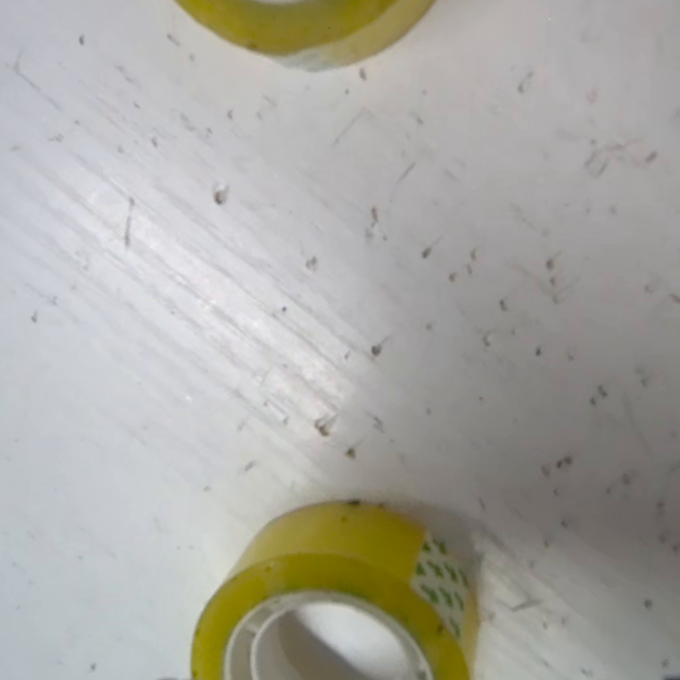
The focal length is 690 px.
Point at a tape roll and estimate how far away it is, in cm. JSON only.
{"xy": [334, 633], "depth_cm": 13.5}
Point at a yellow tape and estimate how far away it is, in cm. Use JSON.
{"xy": [328, 28], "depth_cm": 9.7}
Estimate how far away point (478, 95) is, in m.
0.113
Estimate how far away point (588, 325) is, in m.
0.118
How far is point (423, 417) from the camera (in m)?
0.125
